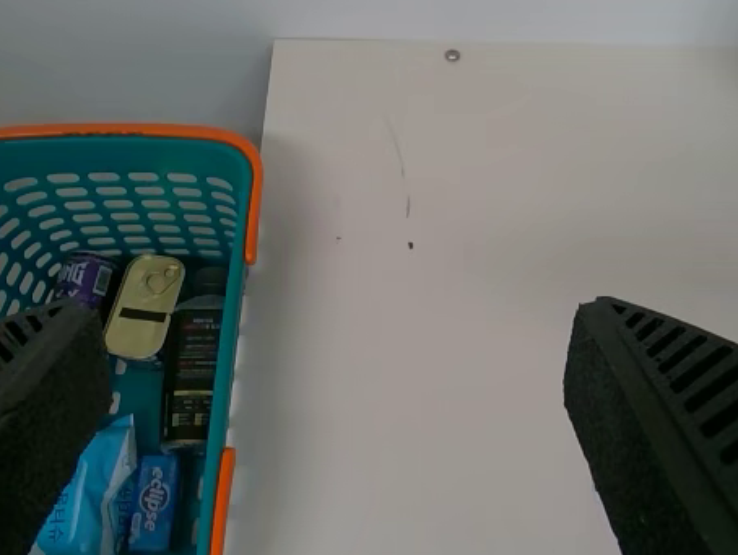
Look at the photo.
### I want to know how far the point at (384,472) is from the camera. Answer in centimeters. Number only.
42.9

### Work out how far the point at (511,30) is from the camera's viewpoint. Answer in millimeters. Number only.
591

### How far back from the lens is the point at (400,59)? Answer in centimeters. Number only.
59.3

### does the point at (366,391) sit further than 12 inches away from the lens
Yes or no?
Yes.

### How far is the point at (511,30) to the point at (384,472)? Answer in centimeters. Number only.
41.9

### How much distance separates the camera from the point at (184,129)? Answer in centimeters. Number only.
50.2

